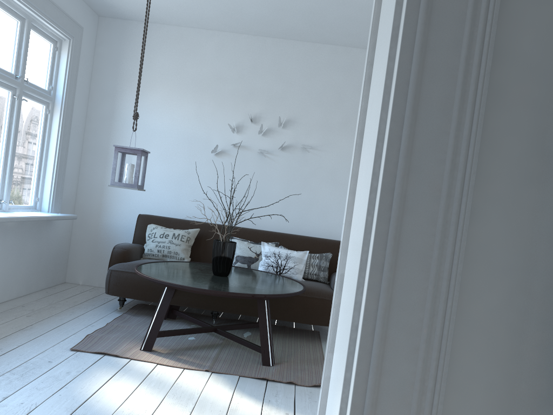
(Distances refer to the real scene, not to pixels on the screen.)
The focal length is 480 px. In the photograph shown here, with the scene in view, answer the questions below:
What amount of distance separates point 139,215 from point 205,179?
0.76m

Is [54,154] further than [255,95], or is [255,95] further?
[255,95]

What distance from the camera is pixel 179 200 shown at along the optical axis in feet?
16.4

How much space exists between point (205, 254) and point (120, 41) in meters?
2.40

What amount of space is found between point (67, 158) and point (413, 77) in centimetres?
433

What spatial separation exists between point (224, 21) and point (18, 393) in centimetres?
370

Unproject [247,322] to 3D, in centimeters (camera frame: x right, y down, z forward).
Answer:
(-27, 97, 436)

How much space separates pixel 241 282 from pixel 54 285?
2.37 metres

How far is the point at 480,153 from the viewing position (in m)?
0.97

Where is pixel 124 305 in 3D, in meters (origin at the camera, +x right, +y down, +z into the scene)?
(-1.40, 0.82, 4.42)

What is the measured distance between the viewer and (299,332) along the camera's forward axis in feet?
14.0

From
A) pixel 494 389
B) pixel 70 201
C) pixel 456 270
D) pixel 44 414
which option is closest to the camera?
pixel 456 270

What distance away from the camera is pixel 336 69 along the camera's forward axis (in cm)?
492

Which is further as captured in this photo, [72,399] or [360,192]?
[72,399]

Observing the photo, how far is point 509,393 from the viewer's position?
0.97 meters

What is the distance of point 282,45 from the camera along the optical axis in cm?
494

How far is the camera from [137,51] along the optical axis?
499 cm

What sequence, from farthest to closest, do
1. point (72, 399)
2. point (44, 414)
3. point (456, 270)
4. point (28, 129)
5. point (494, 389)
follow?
point (28, 129), point (72, 399), point (44, 414), point (494, 389), point (456, 270)

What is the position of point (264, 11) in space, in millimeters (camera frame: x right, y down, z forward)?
(-109, -1842, 4313)

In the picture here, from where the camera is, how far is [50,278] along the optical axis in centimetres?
472

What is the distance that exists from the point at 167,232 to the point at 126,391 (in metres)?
2.18

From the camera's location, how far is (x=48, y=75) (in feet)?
14.2

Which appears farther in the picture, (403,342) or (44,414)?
(44,414)
